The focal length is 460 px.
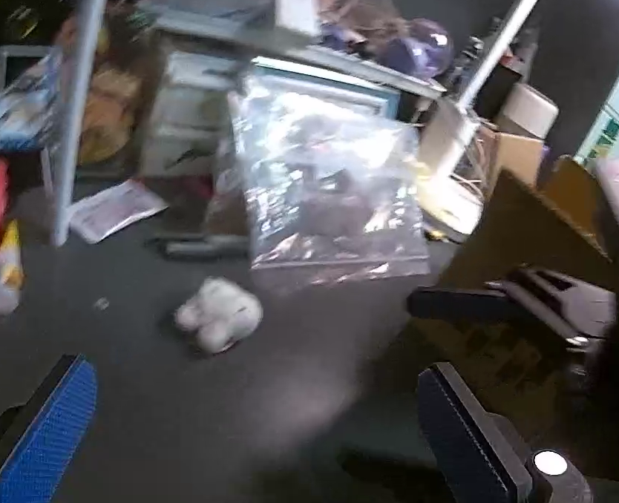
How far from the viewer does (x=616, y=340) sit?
16.8 centimetres

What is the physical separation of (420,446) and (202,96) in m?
0.329

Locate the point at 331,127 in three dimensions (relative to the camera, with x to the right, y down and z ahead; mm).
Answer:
(21, -112, 406)

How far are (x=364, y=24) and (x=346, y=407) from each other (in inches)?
16.83

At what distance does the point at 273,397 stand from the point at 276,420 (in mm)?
17

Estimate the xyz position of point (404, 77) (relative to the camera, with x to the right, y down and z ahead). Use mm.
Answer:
(106, -184, 458)

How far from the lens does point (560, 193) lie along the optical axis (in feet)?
1.321

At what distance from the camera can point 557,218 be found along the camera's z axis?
25.3 cm

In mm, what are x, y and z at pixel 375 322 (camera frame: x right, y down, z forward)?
(56, 59, 376)

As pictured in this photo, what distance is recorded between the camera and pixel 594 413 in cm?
14.8

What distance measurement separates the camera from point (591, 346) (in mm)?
175

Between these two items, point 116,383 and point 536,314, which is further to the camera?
point 116,383

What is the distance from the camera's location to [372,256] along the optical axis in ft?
1.409

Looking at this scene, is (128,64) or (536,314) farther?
(128,64)

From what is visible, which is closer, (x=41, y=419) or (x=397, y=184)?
(x=41, y=419)

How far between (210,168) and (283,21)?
0.530 ft

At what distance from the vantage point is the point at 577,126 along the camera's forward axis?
2.211 ft

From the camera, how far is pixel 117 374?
0.242 meters

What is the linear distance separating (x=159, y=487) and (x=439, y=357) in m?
0.254

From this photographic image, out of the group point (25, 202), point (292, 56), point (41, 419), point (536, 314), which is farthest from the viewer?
point (292, 56)

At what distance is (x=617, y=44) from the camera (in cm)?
58.5

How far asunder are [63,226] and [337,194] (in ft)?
0.763

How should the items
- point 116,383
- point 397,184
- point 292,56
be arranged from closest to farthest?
point 116,383
point 292,56
point 397,184
